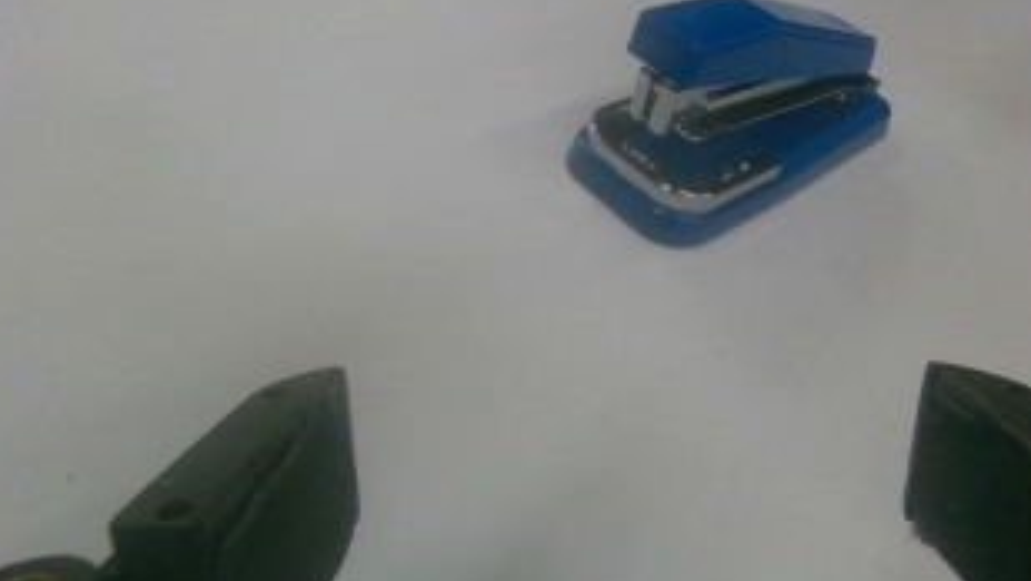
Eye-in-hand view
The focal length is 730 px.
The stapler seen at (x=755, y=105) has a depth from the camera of 9.3 inches.
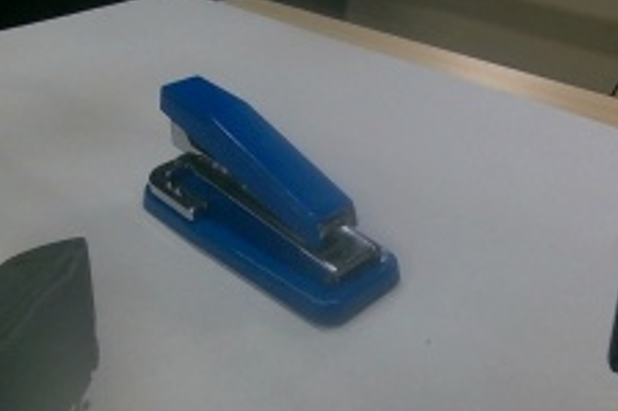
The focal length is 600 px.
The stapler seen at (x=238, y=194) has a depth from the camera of 10.6 inches.
